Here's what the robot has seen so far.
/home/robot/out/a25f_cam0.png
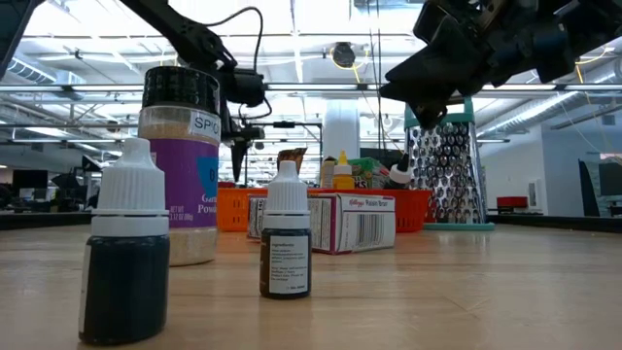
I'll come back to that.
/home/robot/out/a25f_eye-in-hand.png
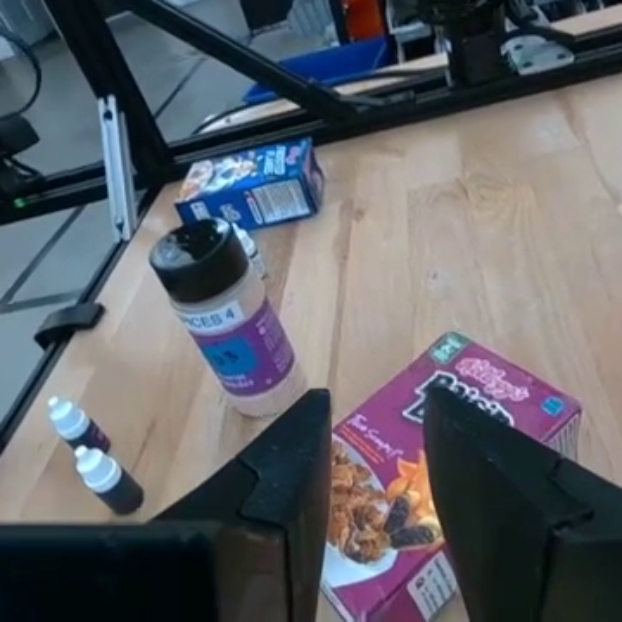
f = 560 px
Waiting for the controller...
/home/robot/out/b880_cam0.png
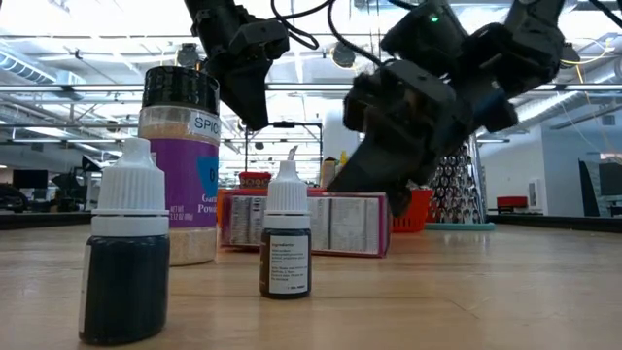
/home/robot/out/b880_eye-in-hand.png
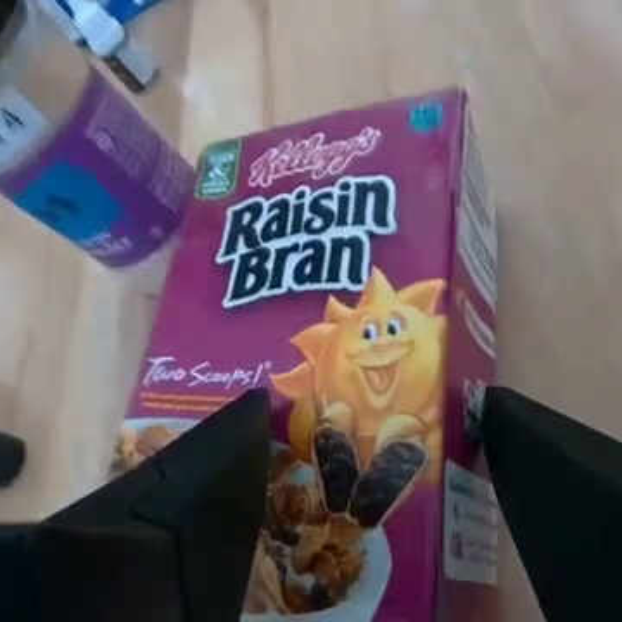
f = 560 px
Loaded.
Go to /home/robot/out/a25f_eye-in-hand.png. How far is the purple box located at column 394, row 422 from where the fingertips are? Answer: 0.136 meters.
